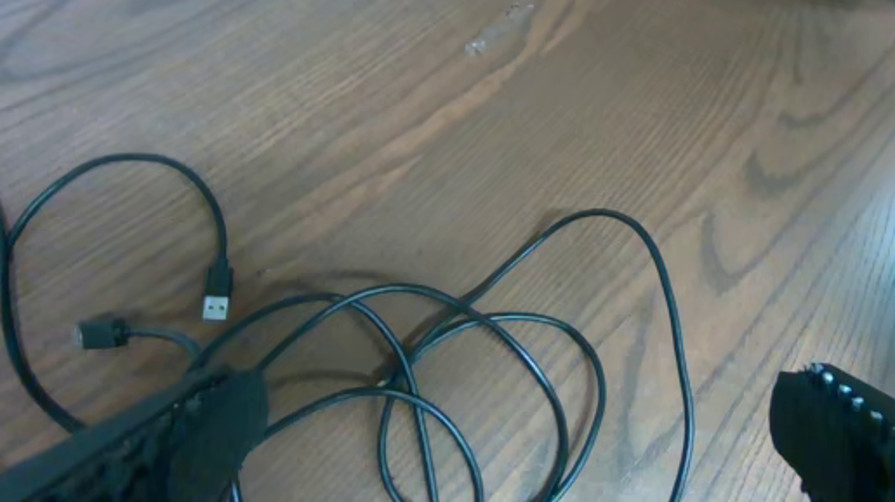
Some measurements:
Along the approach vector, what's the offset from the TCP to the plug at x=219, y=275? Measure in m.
0.202 metres

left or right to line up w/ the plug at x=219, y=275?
Left

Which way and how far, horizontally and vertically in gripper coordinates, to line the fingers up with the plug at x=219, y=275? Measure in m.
0.176 metres to the left / 0.112 metres down

